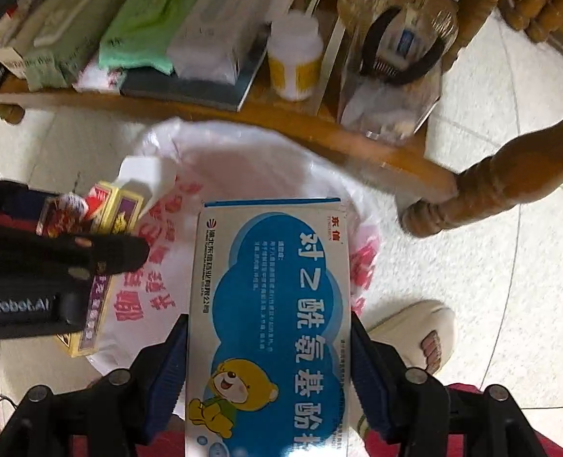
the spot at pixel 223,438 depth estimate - 84 mm.
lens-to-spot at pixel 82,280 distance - 73 mm.
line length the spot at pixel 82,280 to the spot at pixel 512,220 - 612 mm.
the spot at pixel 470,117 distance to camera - 468 mm.
